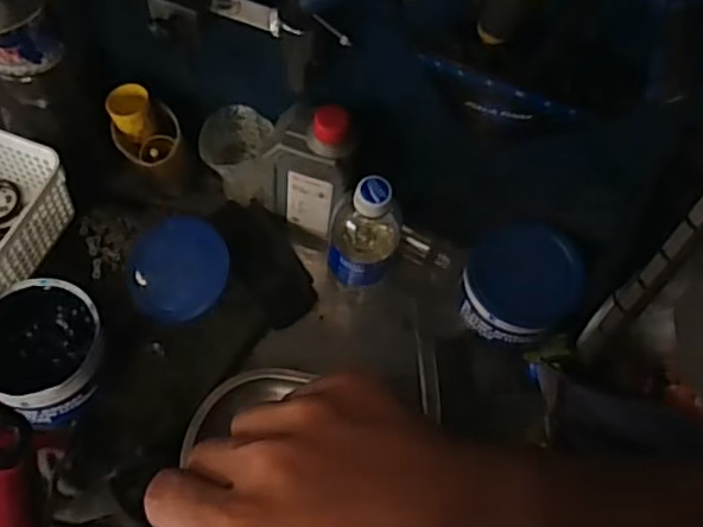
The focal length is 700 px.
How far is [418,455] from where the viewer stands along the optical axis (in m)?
0.25

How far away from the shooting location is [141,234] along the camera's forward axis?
692 millimetres

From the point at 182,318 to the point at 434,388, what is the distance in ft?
0.80

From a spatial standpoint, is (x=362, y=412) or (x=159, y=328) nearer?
(x=362, y=412)

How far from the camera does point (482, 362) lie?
0.67 meters

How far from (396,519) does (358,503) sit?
0.01 metres

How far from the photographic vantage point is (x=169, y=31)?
0.51 metres

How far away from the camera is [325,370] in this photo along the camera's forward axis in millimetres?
668

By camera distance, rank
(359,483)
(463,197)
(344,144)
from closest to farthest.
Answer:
1. (359,483)
2. (344,144)
3. (463,197)

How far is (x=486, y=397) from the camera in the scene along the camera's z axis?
648mm

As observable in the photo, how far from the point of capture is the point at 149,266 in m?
0.68

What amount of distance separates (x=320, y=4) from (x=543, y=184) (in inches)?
10.27

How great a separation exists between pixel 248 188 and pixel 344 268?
12.7cm

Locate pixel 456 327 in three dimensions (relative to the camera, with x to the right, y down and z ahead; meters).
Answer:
(0.102, 0.062, 0.682)

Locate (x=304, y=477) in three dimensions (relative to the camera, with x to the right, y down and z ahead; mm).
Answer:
(-16, 72, 236)

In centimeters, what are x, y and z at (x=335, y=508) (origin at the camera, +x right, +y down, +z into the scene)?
(-0.5, 8.1, 23.4)

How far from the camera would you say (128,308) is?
668 millimetres

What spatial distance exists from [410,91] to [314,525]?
0.41 metres

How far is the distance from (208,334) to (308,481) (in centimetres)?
43.9

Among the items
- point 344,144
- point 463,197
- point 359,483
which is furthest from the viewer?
point 463,197

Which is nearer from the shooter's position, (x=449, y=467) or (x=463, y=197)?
(x=449, y=467)

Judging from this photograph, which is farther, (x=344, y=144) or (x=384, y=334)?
(x=384, y=334)

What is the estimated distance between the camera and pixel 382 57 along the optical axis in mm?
541
